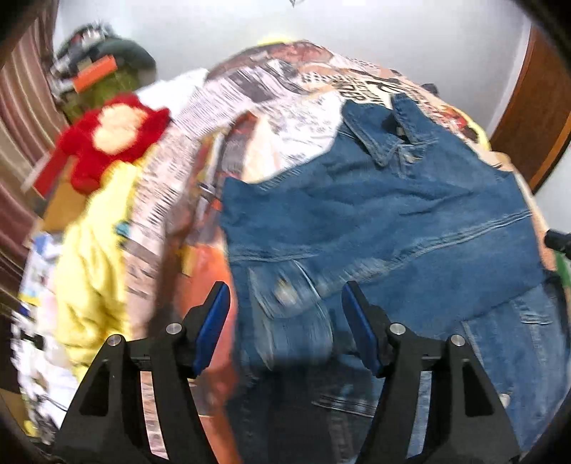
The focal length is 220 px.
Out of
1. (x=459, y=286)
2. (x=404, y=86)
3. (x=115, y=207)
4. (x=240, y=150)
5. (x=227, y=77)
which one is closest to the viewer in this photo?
(x=459, y=286)

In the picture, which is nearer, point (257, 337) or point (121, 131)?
point (257, 337)

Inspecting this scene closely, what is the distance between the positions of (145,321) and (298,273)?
18.5 cm

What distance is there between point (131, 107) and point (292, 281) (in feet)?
1.679

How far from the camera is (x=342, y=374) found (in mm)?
143

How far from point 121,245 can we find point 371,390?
0.933 feet

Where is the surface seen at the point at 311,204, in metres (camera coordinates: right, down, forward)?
(0.029, -0.029, 0.250)

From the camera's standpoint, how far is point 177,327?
71 millimetres

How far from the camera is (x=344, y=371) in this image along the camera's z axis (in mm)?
145

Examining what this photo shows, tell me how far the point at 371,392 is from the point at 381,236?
0.145m

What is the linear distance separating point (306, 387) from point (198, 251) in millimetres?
188

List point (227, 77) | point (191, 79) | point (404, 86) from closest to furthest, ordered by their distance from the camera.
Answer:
point (227, 77) → point (404, 86) → point (191, 79)

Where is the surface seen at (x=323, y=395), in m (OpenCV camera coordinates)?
(0.029, 0.129, 0.134)

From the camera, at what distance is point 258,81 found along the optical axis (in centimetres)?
45.1

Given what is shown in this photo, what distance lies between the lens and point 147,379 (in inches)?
7.25

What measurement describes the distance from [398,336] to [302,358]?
0.391 feet

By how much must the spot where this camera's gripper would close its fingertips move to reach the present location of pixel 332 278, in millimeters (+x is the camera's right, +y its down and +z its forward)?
(42, 10, 63)

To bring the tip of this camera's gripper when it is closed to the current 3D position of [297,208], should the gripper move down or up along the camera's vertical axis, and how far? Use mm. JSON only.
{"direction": "up", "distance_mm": 59}

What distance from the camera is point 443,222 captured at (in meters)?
0.200

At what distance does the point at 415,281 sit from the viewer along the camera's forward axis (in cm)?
16.8

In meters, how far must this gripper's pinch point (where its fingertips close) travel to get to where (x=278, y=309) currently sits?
0.065

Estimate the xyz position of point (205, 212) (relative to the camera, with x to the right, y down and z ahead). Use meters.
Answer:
(-0.104, -0.022, 0.272)

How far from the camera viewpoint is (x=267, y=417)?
0.132 meters

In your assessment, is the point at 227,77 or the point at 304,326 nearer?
the point at 304,326

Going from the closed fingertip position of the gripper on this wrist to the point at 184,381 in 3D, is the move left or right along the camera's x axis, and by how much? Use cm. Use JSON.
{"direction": "left", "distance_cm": 3.1}

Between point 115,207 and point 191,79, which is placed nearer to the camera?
point 115,207

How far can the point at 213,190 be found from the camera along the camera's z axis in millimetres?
277
